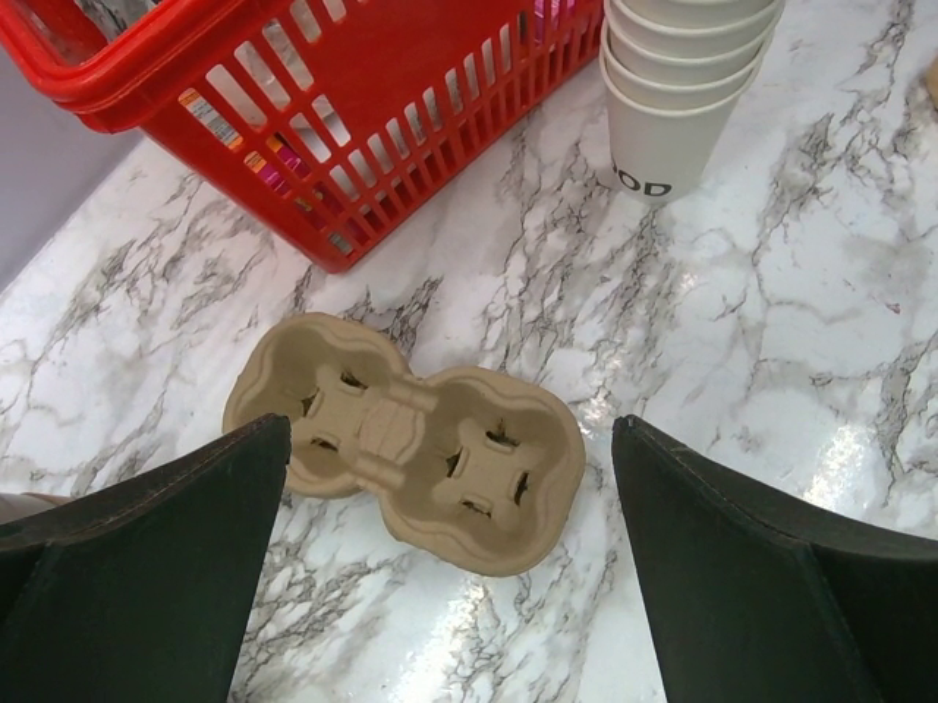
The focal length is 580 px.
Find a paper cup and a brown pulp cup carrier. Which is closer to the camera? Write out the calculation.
Paper cup: at (666, 40), depth ≈ 27.3 cm
Brown pulp cup carrier: at (471, 454), depth ≈ 35.9 cm
Comparison: 27.3 < 35.9
Closer: paper cup
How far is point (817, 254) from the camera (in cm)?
38.5
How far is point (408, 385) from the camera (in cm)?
34.3
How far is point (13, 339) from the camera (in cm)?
48.1
